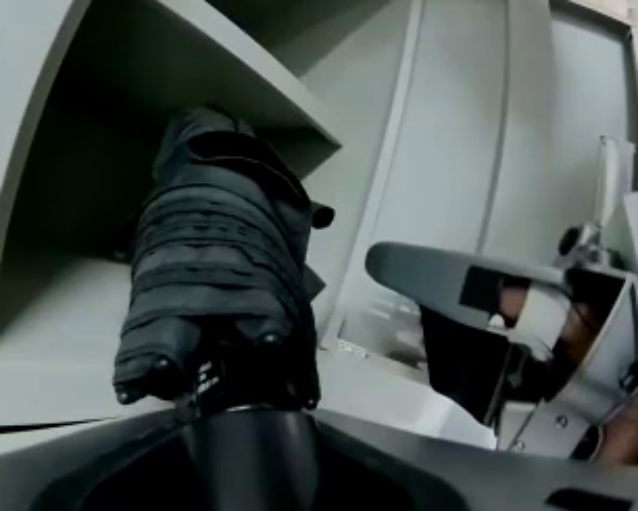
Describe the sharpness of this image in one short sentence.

The image is somewhat soft and blurry.

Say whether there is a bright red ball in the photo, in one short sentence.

No, there is no bright red ball in the photo.

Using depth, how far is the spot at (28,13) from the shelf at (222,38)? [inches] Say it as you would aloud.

five inches

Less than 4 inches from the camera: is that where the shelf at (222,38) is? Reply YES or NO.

NO

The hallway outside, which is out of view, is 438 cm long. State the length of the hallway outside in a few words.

438 cm

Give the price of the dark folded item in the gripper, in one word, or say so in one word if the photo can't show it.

Unknown

